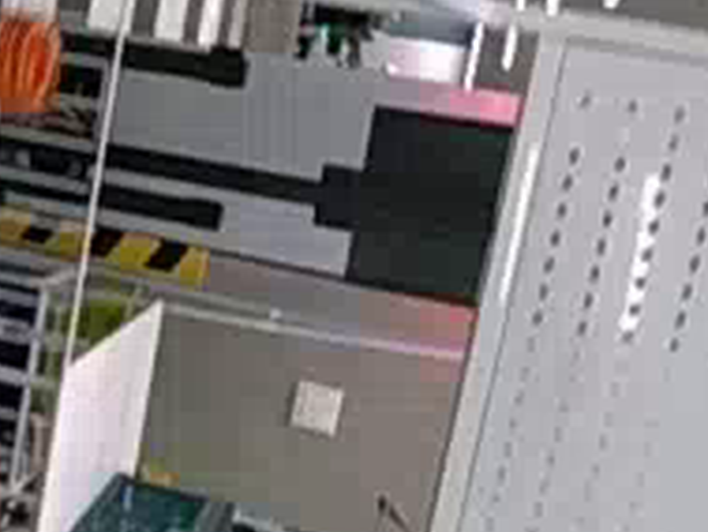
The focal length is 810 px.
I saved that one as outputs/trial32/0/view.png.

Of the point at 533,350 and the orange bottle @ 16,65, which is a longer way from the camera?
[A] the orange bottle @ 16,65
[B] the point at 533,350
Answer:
B
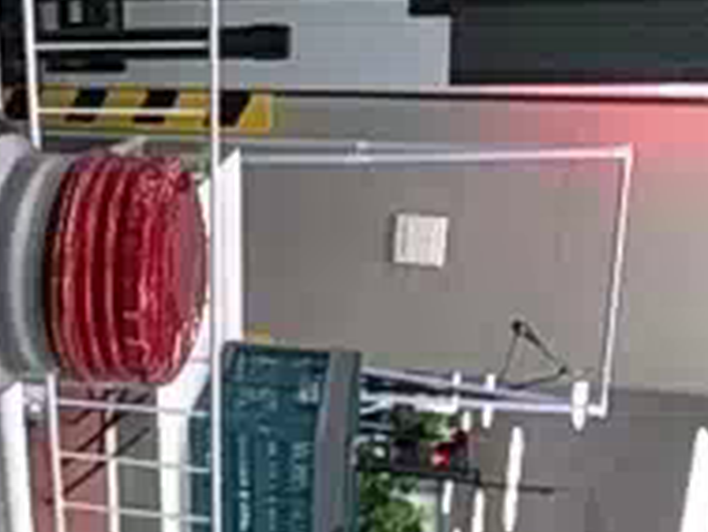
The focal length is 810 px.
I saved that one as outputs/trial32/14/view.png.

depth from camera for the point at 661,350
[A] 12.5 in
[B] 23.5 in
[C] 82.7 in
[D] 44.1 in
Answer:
C
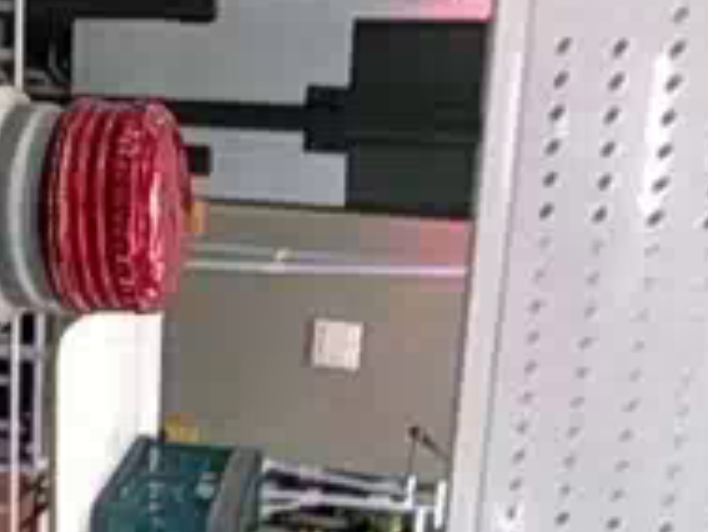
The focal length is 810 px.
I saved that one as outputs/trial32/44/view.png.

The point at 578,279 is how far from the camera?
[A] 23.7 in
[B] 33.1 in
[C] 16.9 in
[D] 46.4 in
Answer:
C
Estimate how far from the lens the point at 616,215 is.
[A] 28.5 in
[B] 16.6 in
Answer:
B
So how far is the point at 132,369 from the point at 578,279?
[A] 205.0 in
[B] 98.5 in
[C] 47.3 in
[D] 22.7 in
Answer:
C
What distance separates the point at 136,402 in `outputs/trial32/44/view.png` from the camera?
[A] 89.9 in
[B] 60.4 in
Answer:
B
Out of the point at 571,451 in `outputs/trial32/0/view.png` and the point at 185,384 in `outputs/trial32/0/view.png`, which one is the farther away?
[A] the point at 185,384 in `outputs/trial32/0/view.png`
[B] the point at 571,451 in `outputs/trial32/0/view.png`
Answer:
A
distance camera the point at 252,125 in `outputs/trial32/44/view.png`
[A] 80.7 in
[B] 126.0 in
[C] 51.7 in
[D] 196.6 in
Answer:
C
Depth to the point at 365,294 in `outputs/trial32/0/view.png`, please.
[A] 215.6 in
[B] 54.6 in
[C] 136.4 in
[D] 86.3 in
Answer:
D
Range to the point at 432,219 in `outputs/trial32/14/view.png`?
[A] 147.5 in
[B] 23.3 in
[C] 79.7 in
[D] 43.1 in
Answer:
C
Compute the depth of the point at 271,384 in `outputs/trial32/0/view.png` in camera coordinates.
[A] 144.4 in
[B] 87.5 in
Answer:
B
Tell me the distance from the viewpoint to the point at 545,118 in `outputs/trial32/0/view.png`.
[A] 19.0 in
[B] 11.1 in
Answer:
A
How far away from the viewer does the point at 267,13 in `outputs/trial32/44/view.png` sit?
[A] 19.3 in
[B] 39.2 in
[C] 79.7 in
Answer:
C
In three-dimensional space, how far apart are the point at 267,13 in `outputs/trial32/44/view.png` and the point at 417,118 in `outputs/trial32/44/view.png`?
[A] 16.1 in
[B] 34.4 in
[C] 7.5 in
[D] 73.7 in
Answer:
B
